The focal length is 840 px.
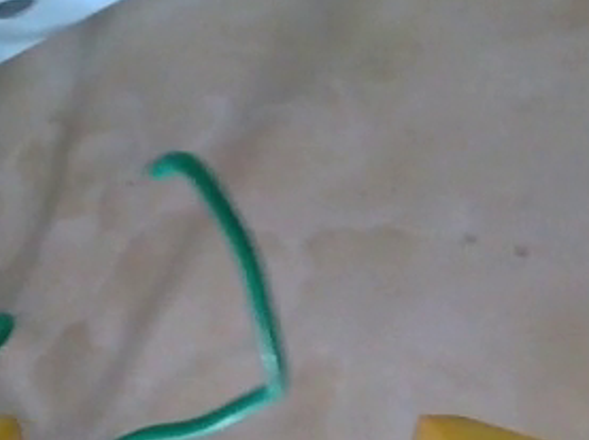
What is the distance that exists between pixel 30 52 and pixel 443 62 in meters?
0.090

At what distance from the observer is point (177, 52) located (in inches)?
6.31

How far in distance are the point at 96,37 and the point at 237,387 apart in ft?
0.249

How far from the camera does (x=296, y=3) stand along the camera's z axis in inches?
5.89

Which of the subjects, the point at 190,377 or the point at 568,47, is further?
the point at 190,377

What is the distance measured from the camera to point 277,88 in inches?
5.96

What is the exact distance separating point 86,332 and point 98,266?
0.014 metres

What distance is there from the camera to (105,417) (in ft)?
0.556

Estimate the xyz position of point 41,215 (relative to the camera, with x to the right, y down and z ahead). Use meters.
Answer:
(-0.054, -0.001, 0.175)

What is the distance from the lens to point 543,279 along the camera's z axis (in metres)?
0.134

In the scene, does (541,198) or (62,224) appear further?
(62,224)

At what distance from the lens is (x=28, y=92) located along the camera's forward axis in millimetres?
176

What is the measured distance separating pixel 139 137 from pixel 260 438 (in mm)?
62

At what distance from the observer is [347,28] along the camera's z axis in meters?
0.146

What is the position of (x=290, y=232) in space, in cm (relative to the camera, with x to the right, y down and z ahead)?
(-0.1, 0.2, 15.1)

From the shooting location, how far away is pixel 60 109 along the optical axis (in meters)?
0.173

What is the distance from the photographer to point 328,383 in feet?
0.489

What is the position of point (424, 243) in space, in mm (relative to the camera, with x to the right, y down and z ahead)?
(21, 4, 141)

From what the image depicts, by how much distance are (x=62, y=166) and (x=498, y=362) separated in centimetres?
9.4

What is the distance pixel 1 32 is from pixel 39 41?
17 millimetres

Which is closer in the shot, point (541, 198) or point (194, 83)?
point (541, 198)
